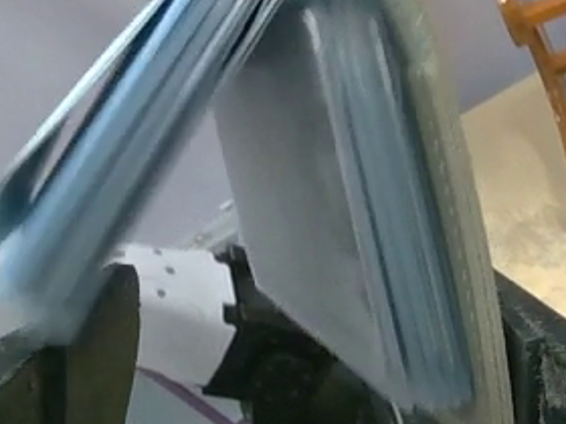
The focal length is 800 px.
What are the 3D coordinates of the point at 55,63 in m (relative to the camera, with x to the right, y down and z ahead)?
(-0.191, -0.125, 0.667)

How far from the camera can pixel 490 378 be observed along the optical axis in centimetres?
10.2

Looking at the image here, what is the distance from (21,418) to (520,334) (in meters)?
0.063

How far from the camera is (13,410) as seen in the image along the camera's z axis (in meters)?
0.087

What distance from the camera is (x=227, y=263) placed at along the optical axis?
18.45 inches

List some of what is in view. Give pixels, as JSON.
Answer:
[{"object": "cards", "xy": [144, 136]}]

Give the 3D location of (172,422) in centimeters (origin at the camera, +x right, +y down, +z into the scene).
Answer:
(-8.6, 16.6, 62.9)

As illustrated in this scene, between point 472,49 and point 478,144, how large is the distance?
0.101m

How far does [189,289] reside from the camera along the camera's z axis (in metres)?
0.433

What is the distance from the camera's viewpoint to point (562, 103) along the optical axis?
58.7 centimetres

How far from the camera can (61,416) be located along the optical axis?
102 mm

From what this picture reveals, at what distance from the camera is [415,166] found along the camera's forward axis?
9.2 centimetres

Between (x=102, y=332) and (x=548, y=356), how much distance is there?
6.5 cm

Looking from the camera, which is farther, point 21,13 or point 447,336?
point 21,13

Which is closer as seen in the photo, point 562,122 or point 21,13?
point 562,122

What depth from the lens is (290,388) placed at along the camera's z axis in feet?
1.537
